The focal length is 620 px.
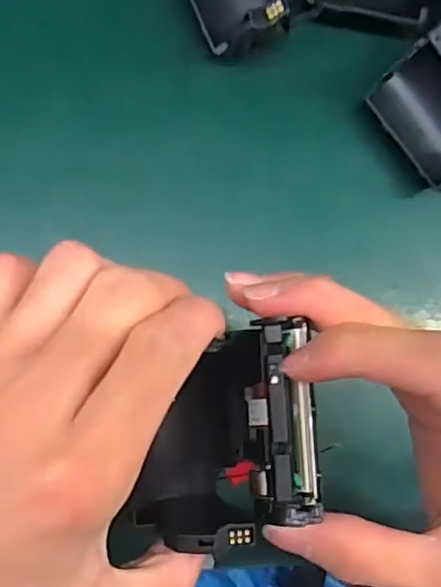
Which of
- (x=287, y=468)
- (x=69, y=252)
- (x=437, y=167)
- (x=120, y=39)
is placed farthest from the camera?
(x=437, y=167)

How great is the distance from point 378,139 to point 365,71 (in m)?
0.035

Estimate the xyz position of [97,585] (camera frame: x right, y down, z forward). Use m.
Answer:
(-0.036, 0.085, 0.168)

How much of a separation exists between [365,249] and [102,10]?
0.589 feet

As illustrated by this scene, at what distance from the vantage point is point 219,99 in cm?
34.4

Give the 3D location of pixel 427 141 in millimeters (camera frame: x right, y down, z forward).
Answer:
(109, -77, 362)

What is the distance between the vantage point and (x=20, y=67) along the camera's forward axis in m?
0.320

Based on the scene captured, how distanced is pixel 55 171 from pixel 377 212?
173 millimetres

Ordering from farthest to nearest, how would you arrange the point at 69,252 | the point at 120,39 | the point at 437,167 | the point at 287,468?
the point at 437,167 → the point at 120,39 → the point at 287,468 → the point at 69,252

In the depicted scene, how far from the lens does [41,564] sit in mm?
149

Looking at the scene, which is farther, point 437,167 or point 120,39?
point 437,167

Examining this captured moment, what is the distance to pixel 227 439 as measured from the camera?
0.733ft

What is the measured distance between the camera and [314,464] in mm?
196

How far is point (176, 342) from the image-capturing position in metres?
0.167

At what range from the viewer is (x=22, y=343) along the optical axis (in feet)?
0.541

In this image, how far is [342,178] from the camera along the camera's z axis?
35.9cm

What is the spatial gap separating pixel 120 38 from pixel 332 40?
0.110 metres

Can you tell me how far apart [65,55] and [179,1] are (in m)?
0.062

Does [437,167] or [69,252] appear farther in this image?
[437,167]

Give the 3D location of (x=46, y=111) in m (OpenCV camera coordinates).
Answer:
(-0.086, -0.086, 0.321)

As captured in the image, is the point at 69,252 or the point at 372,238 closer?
the point at 69,252

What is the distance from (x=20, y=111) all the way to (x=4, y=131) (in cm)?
1.3

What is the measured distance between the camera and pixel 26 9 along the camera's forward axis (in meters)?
0.321
